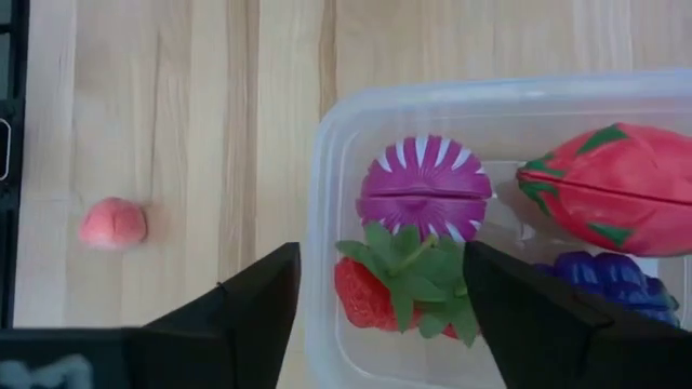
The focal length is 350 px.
Operator: Which lateral direction decreases the gripper's distance from the container @ (325, 217)?
Robot: Left.
Operator: Using the container @ (325, 217) as the baseline, is the strawberry @ (395, 285) closer to the camera or farther from it?
Robot: Closer.
Operator: Which way does the container @ (325, 217) have to go in the picture to reach the strawberry @ (395, 285)? Up or down?
Robot: Down.
